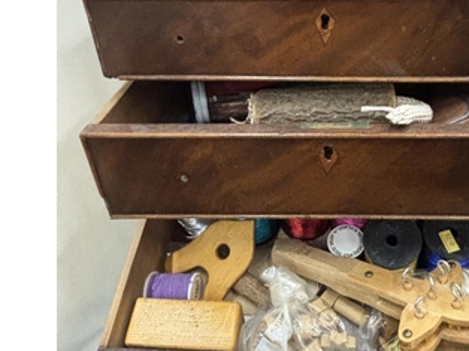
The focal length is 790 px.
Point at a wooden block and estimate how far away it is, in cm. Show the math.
Position in the image: (184, 324)
Opposite edges: (130, 324), (241, 326)
Span in pixels = sqrt((241 - 130)^2 + (326 - 324)^2) = 111 px
Actual span: about 8.8 cm
Depth = focal length * actual span / span in pixels = 790 * 8.8 / 111 = 62.6 cm
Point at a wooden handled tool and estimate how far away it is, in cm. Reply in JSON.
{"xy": [392, 296], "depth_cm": 62.5}
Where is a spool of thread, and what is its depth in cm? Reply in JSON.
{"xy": [451, 241], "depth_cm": 68.1}
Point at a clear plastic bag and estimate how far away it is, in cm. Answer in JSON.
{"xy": [280, 314], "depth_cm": 66.9}
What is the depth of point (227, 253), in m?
0.699
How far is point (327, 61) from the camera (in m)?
0.547
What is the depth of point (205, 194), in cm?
57.9
